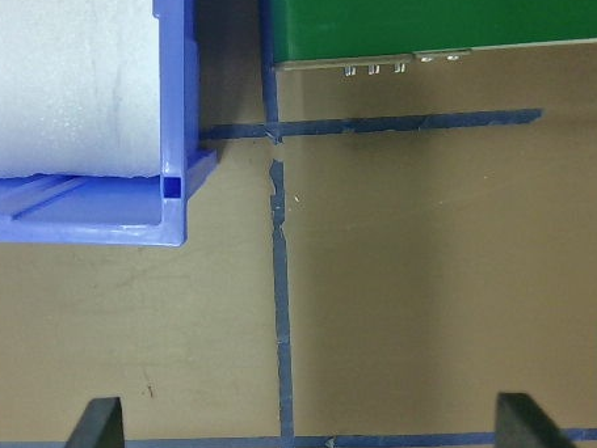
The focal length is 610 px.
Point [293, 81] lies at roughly 42 centimeters from the camera.
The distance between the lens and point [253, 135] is 43 centimeters.
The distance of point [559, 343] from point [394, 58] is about 26 centimeters.
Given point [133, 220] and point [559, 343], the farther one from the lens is point [559, 343].
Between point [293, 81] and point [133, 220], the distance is 17 centimeters.
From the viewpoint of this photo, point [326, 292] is 45 centimeters away.
